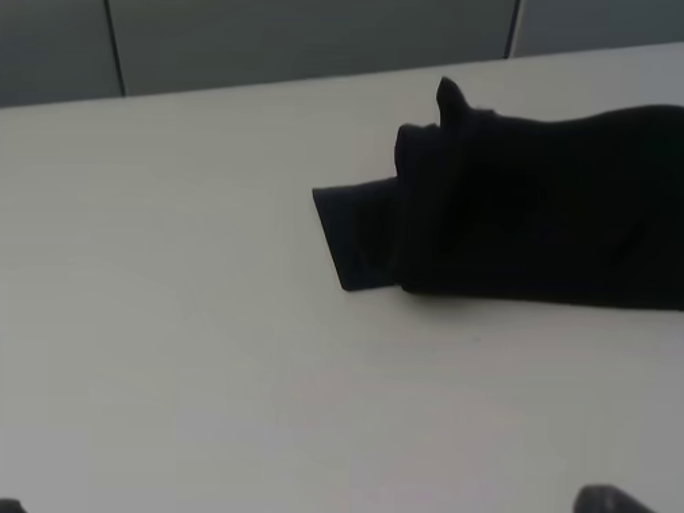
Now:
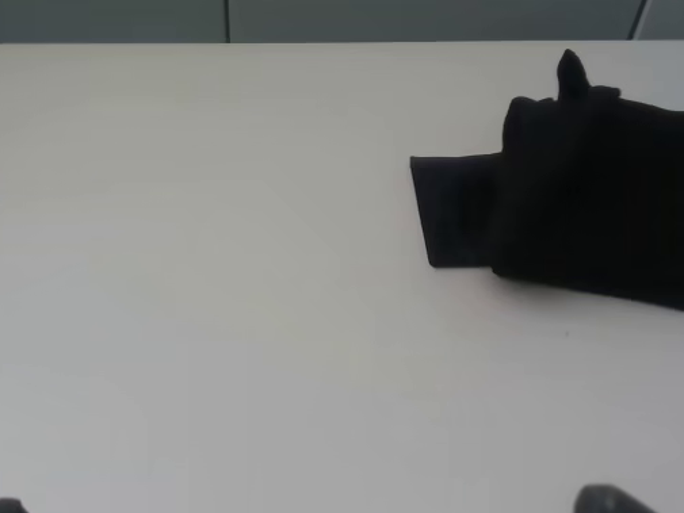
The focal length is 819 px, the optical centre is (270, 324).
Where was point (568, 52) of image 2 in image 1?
[445, 79]
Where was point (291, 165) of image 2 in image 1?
[199, 209]
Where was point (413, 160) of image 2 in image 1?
[315, 192]
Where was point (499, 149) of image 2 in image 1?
[394, 174]
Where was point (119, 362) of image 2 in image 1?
[47, 422]
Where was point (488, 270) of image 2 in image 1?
[398, 288]
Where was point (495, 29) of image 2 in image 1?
[379, 59]
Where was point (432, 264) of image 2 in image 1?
[345, 288]
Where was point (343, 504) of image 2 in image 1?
out of view
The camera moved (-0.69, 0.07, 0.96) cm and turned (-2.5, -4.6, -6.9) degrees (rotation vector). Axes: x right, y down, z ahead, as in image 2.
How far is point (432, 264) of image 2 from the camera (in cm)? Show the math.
Same point in image 1: (345, 288)
Lens distortion: small
Corrected for the turn = (345, 288) rotated by (2.5, 4.6, 6.9) degrees = (418, 265)
Parallax in x = 418 - 432 = -14 px
Pixels from centre = 418 - 270 = 148 px
Depth = (focal length · move right - pixels from centre · move ahead) / parallax = (819 · (-0.69) - 148 · 0.96) / (-14) = (-565.11 - 142.08) / (-14) = -707.19 / (-14) = 50.5 cm
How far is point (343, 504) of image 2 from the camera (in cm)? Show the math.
Same point in image 1: out of view, so can't triangulate
Estimated depth ≈ 40.2 cm
